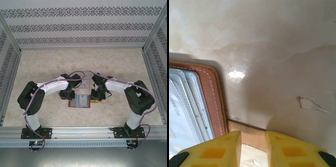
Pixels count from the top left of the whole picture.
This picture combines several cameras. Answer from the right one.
* **Euclidean distance pixel [256, 136] to pixel [257, 67] (centimeters):** 5.2
* **Euclidean pixel [277, 152]–pixel [281, 69] (centimeters):** 3.8
* **pixel [279, 81] camera range (centimeters):** 6.9
